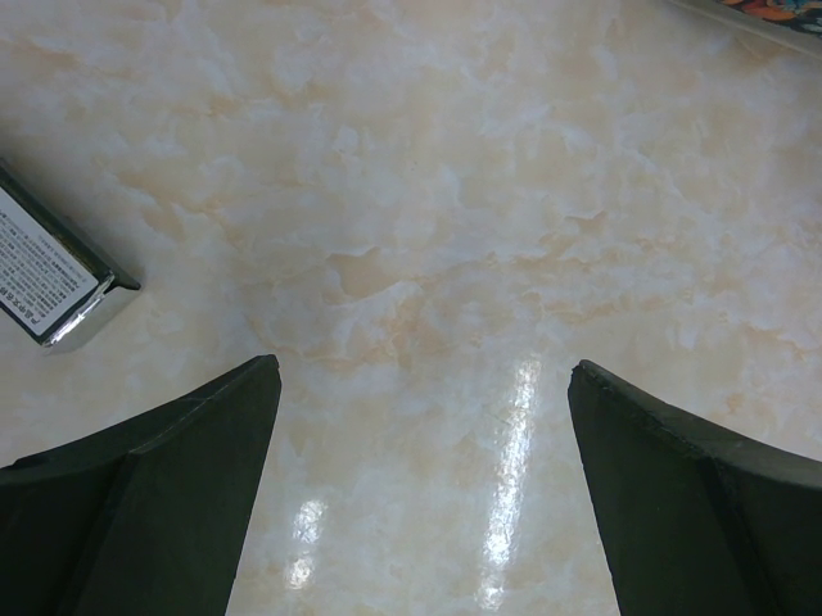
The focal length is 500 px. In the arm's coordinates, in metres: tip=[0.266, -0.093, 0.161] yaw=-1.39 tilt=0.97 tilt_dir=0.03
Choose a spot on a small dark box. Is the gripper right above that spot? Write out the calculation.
Small dark box: pixel (52, 276)
Going straight down, the gripper lands at: (373, 363)
Offset right in the picture ~ -0.151 m
Offset up in the picture ~ 0.042 m
Picture right, in the arm's axes = (cos(yaw), sin(yaw)) = (cos(-1.39), sin(-1.39)) = (0.180, -0.984)
Picture up, in the arm's axes = (-sin(yaw), cos(yaw)) = (0.984, 0.180)
Move = offset right * picture right + offset up * picture up = -0.151 * (0.180, -0.984) + 0.042 * (0.984, 0.180) = (0.014, 0.156) m
Goal = tip + move = (0.266, -0.093) + (0.014, 0.156) = (0.280, 0.063) m
Length of the move = sqrt(0.014**2 + 0.156**2) = 0.157 m
Lined up (within 0.02 m)? 0.157 >= 0.02, so no
